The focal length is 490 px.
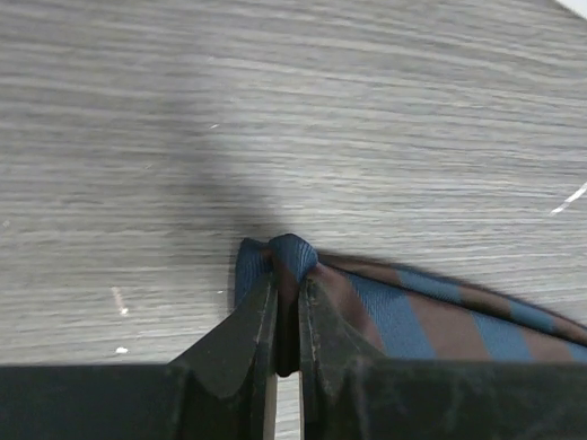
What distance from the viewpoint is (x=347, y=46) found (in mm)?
155

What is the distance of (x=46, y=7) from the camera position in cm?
12.5

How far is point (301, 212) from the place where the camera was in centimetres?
16.7

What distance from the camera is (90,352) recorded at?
6.21 inches

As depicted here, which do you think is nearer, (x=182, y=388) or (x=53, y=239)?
(x=182, y=388)

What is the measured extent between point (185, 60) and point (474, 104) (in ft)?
0.34

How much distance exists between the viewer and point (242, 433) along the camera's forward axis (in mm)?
62

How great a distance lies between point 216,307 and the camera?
0.17 m

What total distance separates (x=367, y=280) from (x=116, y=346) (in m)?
0.09

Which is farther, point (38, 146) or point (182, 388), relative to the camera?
point (38, 146)

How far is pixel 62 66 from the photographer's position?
5.12 inches

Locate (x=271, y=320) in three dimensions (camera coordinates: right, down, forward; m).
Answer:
(-0.005, 0.023, 0.109)

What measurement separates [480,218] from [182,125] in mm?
122

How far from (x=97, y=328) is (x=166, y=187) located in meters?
0.05

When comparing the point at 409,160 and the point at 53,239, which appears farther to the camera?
the point at 409,160

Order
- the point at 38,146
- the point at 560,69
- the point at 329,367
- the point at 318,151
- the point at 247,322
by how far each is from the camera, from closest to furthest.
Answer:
the point at 329,367
the point at 247,322
the point at 38,146
the point at 318,151
the point at 560,69

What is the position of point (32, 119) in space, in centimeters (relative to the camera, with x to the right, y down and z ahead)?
(-7.1, -2.7, 13.1)

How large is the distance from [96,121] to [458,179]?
12.9 cm

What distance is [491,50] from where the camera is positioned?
0.567 feet

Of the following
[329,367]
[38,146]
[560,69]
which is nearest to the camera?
[329,367]

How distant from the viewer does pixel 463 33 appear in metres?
0.17

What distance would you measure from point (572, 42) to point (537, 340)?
13.1 cm

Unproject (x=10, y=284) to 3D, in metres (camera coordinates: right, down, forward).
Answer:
(-0.083, 0.019, 0.143)
